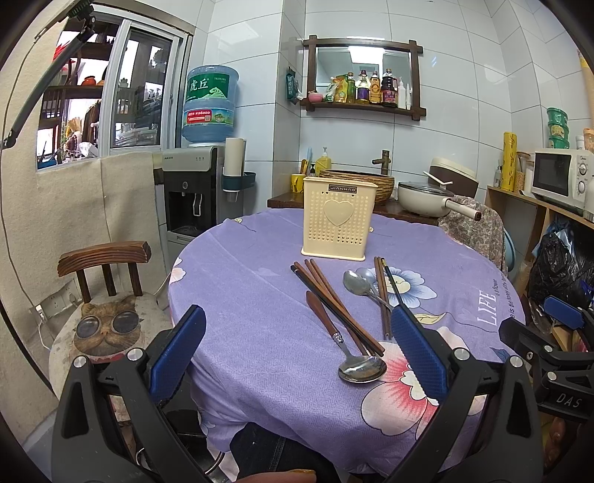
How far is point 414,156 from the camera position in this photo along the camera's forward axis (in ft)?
3.922

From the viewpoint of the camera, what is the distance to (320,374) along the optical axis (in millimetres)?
196

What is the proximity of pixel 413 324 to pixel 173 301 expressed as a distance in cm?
31.3

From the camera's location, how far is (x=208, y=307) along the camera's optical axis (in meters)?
0.287

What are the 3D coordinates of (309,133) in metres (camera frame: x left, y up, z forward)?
(-0.081, 0.680, 1.350)

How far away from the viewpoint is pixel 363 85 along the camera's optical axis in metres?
1.074

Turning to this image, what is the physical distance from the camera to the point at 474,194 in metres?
0.960

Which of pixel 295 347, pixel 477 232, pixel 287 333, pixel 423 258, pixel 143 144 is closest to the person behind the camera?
pixel 295 347

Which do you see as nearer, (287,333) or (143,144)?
(287,333)

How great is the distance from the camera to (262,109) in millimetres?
993

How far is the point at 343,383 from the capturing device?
0.184 metres

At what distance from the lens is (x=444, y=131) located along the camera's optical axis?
1.079 metres

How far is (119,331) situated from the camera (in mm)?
320

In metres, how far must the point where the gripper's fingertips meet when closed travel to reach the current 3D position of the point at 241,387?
0.128

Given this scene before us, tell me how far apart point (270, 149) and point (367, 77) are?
0.769m

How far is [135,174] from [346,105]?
118.4 centimetres

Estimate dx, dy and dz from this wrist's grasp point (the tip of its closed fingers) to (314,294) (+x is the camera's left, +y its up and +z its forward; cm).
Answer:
(-2.6, -4.5, 19.7)

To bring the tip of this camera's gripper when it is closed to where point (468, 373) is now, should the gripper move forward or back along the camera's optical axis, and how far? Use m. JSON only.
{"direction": "back", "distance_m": 0.081}

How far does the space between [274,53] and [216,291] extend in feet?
3.795

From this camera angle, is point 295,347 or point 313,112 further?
point 313,112

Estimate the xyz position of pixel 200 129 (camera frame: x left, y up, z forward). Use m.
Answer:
(0.438, 0.498, 0.879)

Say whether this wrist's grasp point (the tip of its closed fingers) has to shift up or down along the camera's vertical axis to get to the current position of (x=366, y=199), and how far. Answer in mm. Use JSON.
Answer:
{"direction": "up", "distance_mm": 111}

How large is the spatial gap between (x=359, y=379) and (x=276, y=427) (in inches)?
3.88

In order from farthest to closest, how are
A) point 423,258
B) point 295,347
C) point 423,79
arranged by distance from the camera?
point 423,79
point 423,258
point 295,347

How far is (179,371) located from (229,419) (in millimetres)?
216

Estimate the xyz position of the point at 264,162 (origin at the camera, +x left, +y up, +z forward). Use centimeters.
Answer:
(16.0, 38.4, 108.2)

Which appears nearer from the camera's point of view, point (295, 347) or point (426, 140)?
point (295, 347)
